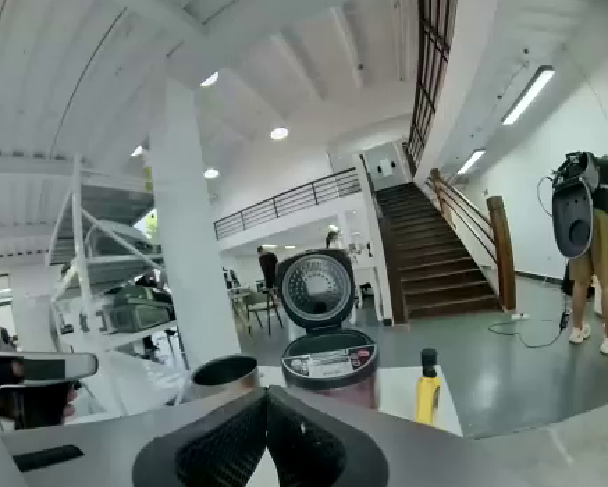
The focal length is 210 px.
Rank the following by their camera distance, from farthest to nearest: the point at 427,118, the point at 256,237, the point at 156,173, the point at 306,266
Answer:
the point at 256,237, the point at 427,118, the point at 156,173, the point at 306,266

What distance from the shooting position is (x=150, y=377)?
1062mm

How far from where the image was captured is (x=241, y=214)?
7.265 m

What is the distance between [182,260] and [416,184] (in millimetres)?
5980

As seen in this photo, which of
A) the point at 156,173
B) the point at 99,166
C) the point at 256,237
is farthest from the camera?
the point at 256,237

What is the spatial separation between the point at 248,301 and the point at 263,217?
4429 mm

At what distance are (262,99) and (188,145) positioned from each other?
5.136 meters

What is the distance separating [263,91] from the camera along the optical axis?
4908 mm

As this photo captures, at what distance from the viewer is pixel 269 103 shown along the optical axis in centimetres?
537.7

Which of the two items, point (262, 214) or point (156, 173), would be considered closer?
point (156, 173)

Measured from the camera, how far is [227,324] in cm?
108.9

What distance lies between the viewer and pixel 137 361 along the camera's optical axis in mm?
1364

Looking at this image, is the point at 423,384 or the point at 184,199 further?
the point at 184,199

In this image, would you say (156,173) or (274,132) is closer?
(156,173)

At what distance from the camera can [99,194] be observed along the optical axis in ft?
2.834

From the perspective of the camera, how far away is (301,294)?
2.315 ft

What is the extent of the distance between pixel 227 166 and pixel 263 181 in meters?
1.550

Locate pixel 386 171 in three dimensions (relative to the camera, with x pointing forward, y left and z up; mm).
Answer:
(6019, -2355, 2081)

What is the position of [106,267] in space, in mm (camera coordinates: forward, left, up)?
(845, 1074, -85)

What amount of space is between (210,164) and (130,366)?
23.280 ft

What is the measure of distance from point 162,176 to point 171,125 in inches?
12.87

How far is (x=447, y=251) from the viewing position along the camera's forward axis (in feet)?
10.378

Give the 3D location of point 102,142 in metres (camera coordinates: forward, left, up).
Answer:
(1.508, 1.947, 1.153)
